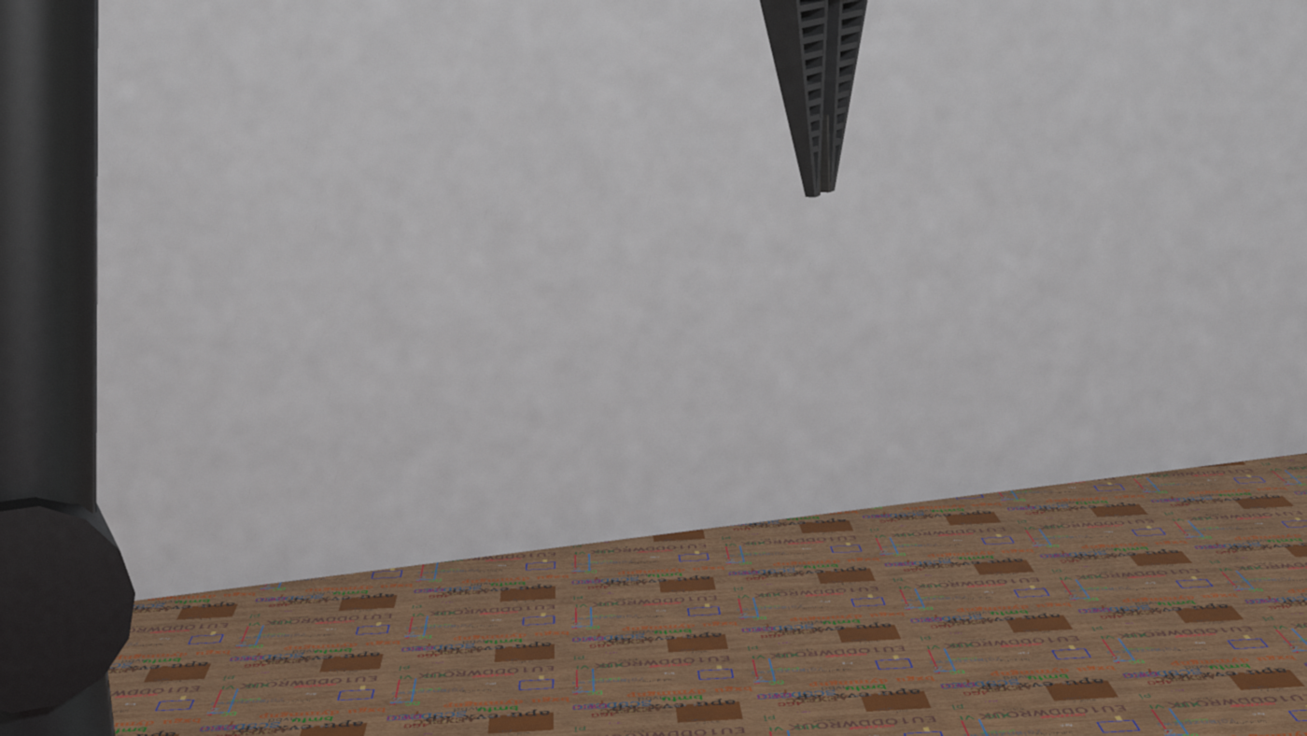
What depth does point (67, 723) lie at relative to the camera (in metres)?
0.777

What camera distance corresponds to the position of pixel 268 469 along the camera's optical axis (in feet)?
11.637

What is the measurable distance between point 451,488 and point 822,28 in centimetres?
267.0

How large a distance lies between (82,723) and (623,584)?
8.993ft

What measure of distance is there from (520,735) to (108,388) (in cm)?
103.4

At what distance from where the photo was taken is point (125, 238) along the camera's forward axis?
3.399 m

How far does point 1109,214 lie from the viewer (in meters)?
3.856

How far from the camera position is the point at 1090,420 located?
394.2cm

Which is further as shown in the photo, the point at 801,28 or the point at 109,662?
the point at 801,28

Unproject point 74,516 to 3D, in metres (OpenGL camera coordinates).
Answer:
(-0.213, -0.055, -0.747)

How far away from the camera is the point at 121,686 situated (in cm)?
315.7

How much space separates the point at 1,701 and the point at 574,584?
2.781 meters

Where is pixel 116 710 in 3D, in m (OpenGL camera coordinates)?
(-0.810, -0.516, -3.064)

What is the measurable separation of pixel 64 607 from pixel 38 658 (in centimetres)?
2.1

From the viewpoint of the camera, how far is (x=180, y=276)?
3435 mm

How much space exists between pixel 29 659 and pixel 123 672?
255.9 cm

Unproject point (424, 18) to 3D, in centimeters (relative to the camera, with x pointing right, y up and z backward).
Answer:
(-38.9, 59.3, -344.6)

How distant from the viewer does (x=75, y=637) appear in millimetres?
756

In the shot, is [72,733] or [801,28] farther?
[801,28]

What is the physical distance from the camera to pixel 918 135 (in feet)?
12.210
